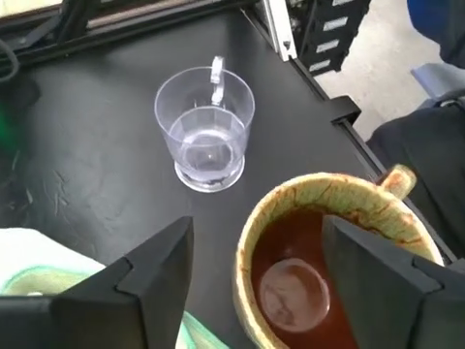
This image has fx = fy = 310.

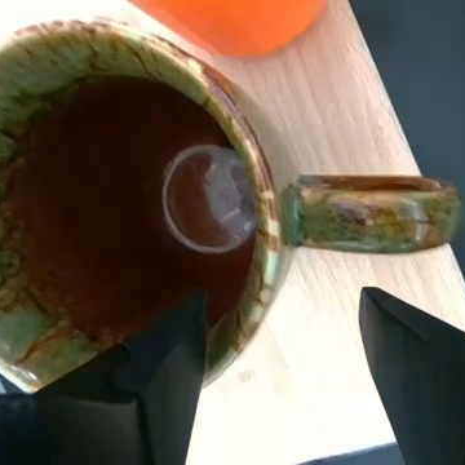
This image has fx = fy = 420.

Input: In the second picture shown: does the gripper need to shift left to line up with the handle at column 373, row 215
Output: no
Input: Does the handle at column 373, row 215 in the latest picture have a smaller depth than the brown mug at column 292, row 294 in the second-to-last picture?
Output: yes
